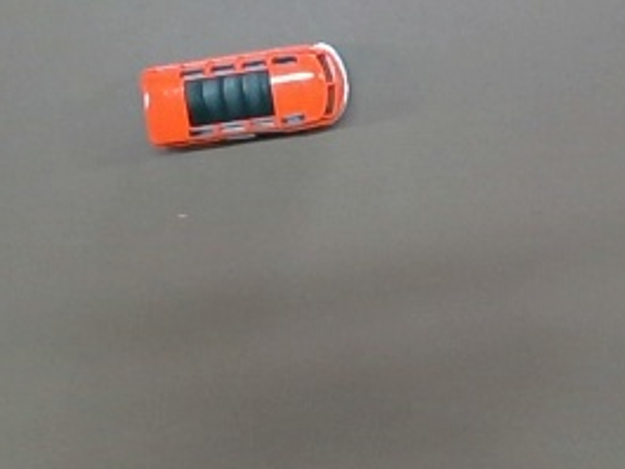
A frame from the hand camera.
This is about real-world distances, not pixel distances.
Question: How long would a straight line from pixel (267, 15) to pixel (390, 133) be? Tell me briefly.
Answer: Just about 0.108 meters.

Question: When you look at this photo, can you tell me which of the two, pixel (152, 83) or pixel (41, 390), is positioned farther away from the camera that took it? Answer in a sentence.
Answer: Pixel (41, 390) is the farther one.

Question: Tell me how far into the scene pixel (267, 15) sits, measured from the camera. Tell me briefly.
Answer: Depth: 0.572 meters.

